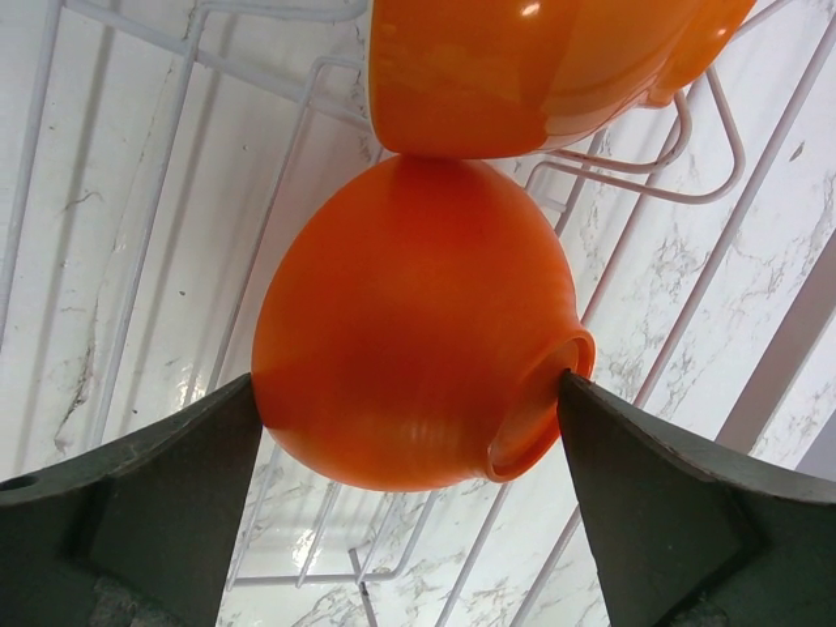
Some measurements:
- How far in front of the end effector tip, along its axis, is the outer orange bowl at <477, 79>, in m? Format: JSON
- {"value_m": 0.006}
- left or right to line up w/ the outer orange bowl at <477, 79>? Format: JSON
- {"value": "right"}
